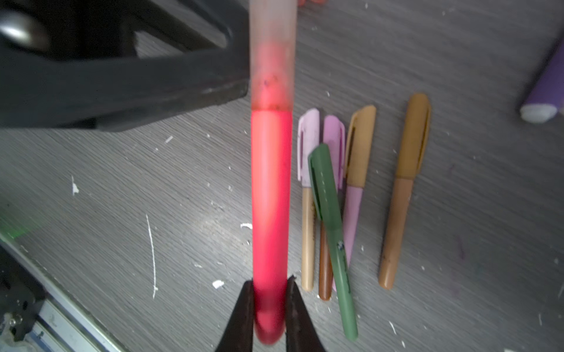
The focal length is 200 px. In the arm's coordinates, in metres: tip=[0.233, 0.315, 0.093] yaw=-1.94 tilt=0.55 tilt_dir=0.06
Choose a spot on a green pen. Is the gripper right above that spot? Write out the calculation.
Green pen: at (326, 199)
Where the gripper would land: (268, 289)
Gap right in the picture ~ 0.029 m
Gap up in the picture ~ 0.036 m
Picture right, in the arm's axes = (cos(yaw), sin(yaw)) = (cos(-1.94), sin(-1.94)) = (-0.361, -0.933)
Picture up, in the arm's axes = (-sin(yaw), cos(yaw)) = (0.933, -0.361)
Move = gap right * picture right + gap up * picture up = 0.029 * (-0.361, -0.933) + 0.036 * (0.933, -0.361) = (0.023, -0.040) m
Goal = tip + move = (0.233, 0.315) + (0.023, -0.040) = (0.256, 0.275) m
Length of the move = sqrt(0.023**2 + (-0.040)**2) = 0.046 m
Lined up (within 0.02 m)? 0.046 >= 0.02, so no
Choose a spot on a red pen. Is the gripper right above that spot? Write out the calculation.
Red pen: at (280, 45)
Where the gripper would land: (268, 289)
Gap right in the picture ~ 0.010 m
Gap up in the picture ~ 0.095 m
Picture right, in the arm's axes = (cos(yaw), sin(yaw)) = (cos(-1.94), sin(-1.94)) = (-0.361, -0.933)
Picture up, in the arm's axes = (-sin(yaw), cos(yaw)) = (0.933, -0.361)
Move = gap right * picture right + gap up * picture up = 0.010 * (-0.361, -0.933) + 0.095 * (0.933, -0.361) = (0.085, -0.044) m
Goal = tip + move = (0.233, 0.315) + (0.085, -0.044) = (0.318, 0.271) m
Length of the move = sqrt(0.085**2 + (-0.044)**2) = 0.096 m
Lined up (within 0.02 m)? 0.096 >= 0.02, so no
